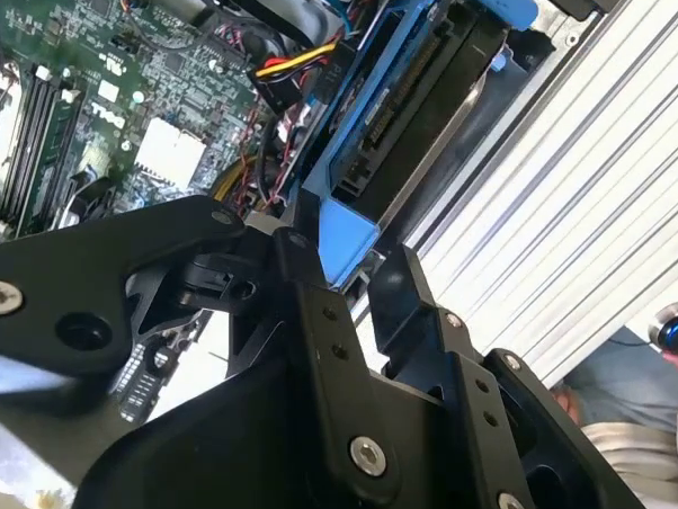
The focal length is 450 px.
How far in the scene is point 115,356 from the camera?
63 mm

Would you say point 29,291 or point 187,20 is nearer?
point 29,291

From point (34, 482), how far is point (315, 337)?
4.5 centimetres

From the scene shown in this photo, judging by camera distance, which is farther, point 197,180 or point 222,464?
point 197,180

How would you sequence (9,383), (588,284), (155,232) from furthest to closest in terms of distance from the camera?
(588,284) > (155,232) > (9,383)

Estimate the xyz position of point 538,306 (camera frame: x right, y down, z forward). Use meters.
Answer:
(0.199, 0.052, 0.442)

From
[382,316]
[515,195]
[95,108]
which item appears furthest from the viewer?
[515,195]

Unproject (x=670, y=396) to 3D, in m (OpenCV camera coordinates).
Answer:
(0.534, 0.229, 0.711)

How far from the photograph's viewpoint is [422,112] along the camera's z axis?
16.1 centimetres

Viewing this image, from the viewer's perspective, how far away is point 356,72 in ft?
0.645

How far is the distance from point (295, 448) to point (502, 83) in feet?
0.671

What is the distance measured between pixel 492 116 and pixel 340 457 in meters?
0.188

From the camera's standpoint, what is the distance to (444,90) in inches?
6.18

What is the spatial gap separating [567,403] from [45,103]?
81.8 centimetres

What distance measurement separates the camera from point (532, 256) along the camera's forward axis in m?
0.416

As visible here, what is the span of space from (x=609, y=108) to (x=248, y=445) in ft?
1.296

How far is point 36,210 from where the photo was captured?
36.7 centimetres

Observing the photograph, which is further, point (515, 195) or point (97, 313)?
point (515, 195)

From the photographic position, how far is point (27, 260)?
2.72 inches

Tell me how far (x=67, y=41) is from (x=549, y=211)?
40.9 centimetres

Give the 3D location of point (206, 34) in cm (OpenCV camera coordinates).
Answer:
(-9.3, -15.6, 31.2)

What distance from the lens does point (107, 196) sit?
1.151 ft

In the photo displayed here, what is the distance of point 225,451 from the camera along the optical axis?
0.063 metres
